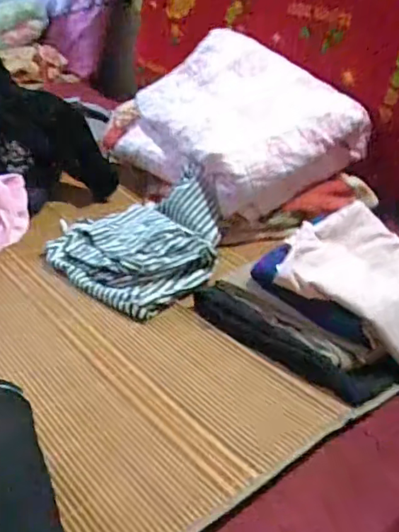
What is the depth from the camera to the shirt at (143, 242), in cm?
90.6
